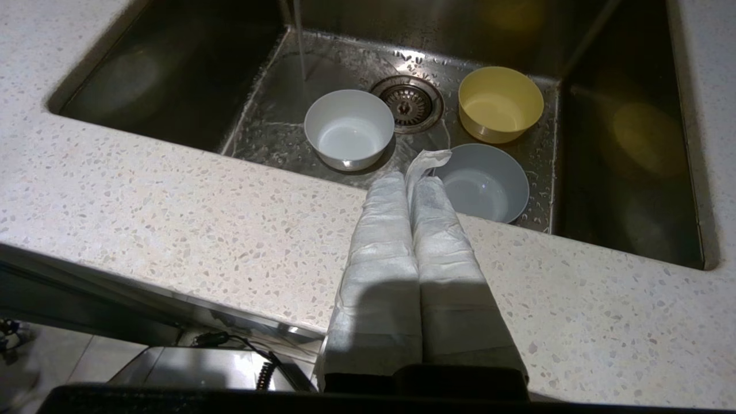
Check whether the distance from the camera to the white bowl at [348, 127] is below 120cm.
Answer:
yes
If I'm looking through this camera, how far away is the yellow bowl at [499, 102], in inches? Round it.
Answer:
I'd estimate 21in.
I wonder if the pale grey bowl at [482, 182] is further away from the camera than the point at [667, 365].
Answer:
yes
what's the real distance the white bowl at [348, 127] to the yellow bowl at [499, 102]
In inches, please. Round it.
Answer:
My estimate is 9in.
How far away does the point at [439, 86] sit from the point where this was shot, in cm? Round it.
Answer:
About 57cm.
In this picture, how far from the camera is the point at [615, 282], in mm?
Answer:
Roughly 225mm.
